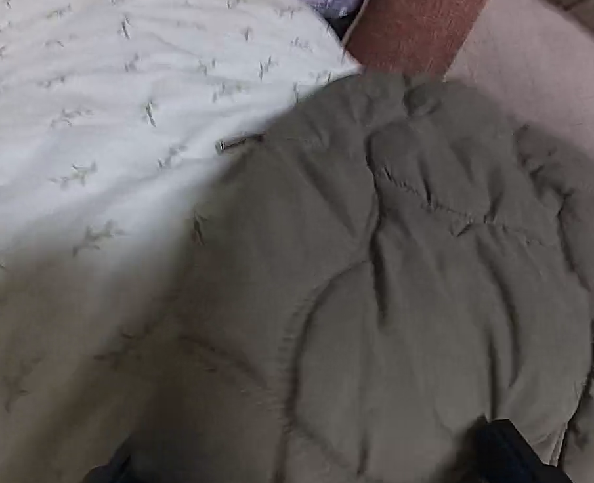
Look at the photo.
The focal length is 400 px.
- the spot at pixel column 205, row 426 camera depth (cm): 8.7
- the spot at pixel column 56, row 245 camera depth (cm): 16.0
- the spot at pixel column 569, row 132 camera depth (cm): 35.6
